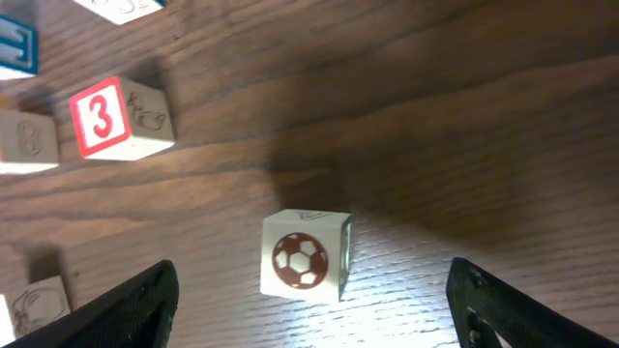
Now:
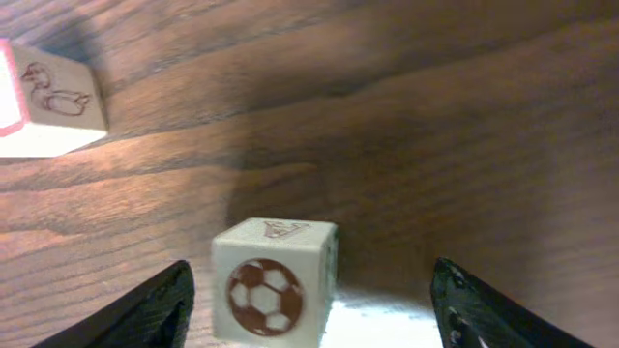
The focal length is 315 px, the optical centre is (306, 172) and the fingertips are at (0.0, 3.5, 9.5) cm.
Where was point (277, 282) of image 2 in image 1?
[309, 250]
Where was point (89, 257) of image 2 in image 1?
[156, 239]
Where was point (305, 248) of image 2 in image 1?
[330, 226]
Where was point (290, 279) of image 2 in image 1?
[319, 248]
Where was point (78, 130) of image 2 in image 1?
[157, 141]
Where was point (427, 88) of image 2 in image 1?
[422, 113]
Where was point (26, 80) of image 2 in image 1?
[129, 105]
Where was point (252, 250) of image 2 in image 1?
[292, 227]
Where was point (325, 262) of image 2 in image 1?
[343, 239]
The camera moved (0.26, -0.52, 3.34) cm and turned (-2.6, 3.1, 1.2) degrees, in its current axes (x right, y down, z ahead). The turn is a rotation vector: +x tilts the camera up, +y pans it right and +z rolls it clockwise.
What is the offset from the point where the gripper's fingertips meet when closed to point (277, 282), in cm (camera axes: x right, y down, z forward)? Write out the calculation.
In image 1: (309, 250)
Lens distortion: small
Corrected for the turn = (309, 250) rotated by (2.6, -3.1, -1.2) degrees = (293, 235)
Disparity in y = 235 − 282 = -47 px
Pixels from centre = 235 − 172 = 63 px
Depth = (focal length × move down − pixels from centre × move ahead) ÷ disparity = (315 × (-0.52) − 63 × 3.34) ÷ (-47) = (-163.8 − 210.42) ÷ (-47) = -374.22 ÷ (-47) = 8.0 cm
Right of the camera = (x − centre x) × depth ÷ focal length = (277 − 306) × 8.0 ÷ 315 = -0.7 cm
Down from the camera = (y − centre y) × depth ÷ focal length = (282 − 172) × 8.0 ÷ 315 = 2.8 cm
From the fingertips = (right, down, depth) − fingertips = (-0.7, 2.8, 8.0) − (0.0, 3.5, 9.5) = (-0.7, -0.7, -1.5) cm
Would closing now pinch that exact spot? maybe
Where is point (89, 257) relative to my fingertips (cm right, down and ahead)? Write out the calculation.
In image 1: (156, 239)
Lens distortion: small
Corrected for the turn = (156, 239) rotated by (2.6, -3.1, -1.2) degrees = (137, 229)
Disparity in x = 137 − 89 = 48 px
Pixels from centre = 137 − 306 = -169 px
Depth = (focal length × move right − pixels from centre × move ahead) ÷ disparity = (315 × 0.26 − (-169) × 3.34) ÷ 48 = (81.9 − (-564.46)) ÷ 48 = 646.36 ÷ 48 = 13.5 cm
Right of the camera = (x − centre x) × depth ÷ focal length = (89 − 306) × 13.5 ÷ 315 = -9.3 cm
Down from the camera = (y − centre y) × depth ÷ focal length = (257 − 172) × 13.5 ÷ 315 = 3.6 cm
From the fingertips = (right, down, depth) − fingertips = (-9.3, 3.6, 13.5) − (0.0, 3.5, 9.5) = (-9.3, 0.1, 4.0) cm
Would closing now pinch that exact spot? no
